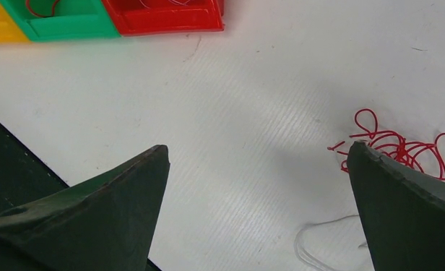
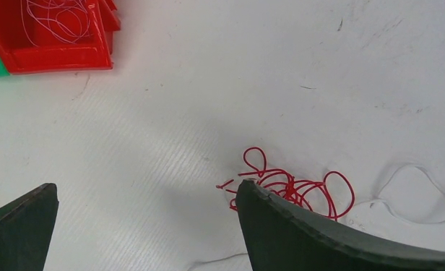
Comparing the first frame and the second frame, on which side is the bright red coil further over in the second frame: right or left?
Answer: left
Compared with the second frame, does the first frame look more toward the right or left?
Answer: left
